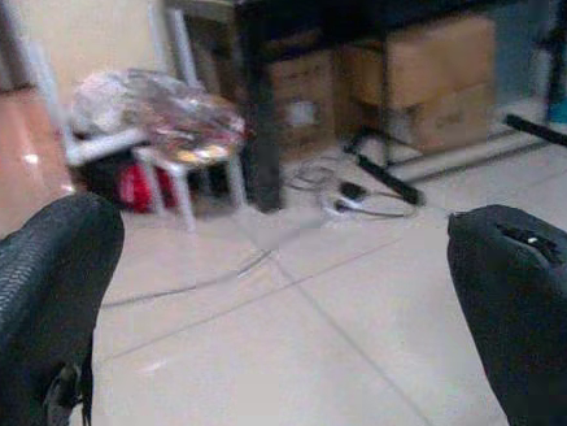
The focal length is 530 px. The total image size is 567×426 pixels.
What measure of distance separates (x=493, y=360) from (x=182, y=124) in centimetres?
147.6

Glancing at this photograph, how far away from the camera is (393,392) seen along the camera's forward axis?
1091mm

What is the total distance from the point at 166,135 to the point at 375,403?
906 mm

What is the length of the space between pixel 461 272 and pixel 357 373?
1.095 meters

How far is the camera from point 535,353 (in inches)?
3.07

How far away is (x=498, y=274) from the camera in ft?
0.276

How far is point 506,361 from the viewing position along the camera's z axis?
0.085 metres

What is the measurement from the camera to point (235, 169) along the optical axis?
5.482ft

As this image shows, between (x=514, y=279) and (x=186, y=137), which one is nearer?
(x=514, y=279)

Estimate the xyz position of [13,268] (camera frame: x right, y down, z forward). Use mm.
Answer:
(-35, 7, 67)

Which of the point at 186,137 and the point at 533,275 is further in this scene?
the point at 186,137

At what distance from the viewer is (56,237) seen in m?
0.073

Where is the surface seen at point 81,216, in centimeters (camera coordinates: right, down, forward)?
(-3.1, 0.1, 7.9)

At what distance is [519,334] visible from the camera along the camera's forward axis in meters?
0.081

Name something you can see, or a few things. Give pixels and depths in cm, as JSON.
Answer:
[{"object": "small stool", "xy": [183, 195], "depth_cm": 158.6}]

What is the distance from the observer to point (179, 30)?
168.0 cm
